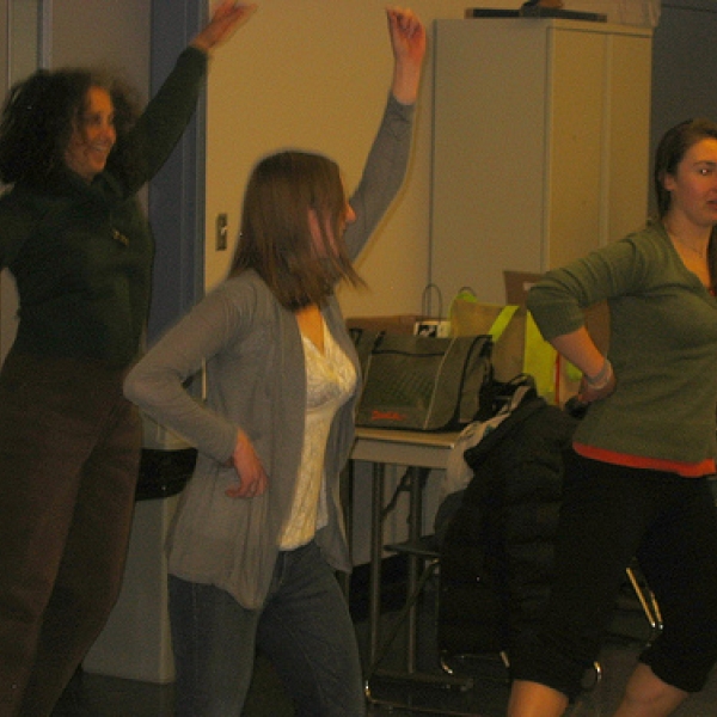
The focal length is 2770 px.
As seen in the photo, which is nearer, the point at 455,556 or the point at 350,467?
the point at 455,556

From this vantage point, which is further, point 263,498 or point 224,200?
point 224,200

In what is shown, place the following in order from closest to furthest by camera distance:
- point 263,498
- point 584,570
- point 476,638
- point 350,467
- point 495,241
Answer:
point 263,498, point 584,570, point 476,638, point 350,467, point 495,241

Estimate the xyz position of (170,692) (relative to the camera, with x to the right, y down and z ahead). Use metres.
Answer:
(-0.53, 0.95, 7.86)

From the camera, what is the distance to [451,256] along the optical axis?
10821 mm

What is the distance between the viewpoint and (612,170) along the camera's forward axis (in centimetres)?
1088

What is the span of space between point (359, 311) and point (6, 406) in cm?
449

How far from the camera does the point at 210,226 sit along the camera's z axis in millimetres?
8864

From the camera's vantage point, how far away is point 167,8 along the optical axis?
8.66 meters

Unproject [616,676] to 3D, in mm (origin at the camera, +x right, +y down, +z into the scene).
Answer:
(782, 967, 8407)

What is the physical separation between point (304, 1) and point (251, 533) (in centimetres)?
541

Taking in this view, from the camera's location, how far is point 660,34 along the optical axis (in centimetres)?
1410

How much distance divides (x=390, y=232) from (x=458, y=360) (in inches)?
87.8

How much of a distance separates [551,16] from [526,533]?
4.12 m

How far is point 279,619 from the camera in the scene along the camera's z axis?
14.9 feet

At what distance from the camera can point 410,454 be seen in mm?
7950

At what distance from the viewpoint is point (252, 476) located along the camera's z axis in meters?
4.31

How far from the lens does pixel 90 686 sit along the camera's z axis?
7927mm

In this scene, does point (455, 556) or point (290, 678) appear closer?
point (290, 678)

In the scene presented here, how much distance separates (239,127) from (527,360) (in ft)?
4.21

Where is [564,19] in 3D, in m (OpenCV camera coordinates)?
(0.77, -1.27, 10.37)

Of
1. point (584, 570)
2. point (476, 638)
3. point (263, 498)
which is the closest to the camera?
point (263, 498)

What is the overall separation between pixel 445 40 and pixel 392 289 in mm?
987
